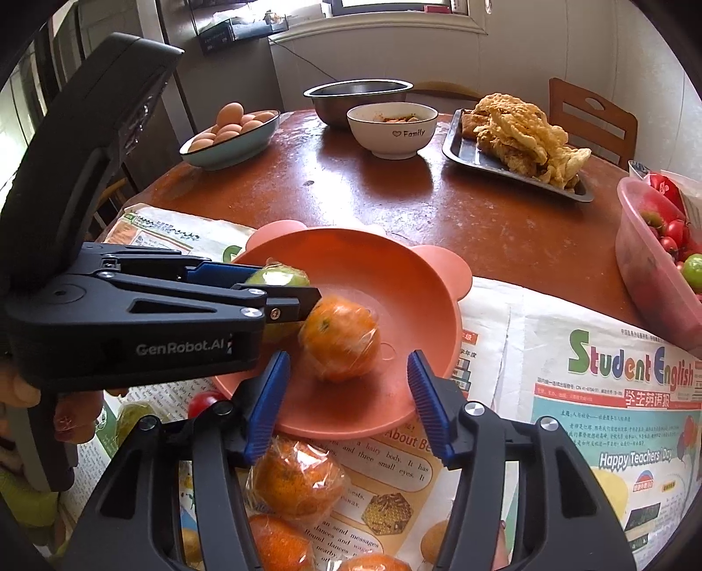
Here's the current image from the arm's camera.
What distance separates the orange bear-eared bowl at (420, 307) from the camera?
I'd say 151 mm.
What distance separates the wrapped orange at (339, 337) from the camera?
I'd say 119 mm.
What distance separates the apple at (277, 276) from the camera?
I'd say 146 mm.
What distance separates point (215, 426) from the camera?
I'd say 66 mm.
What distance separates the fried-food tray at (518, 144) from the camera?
I'd say 244 mm.
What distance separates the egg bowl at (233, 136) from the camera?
I'd say 326 mm.
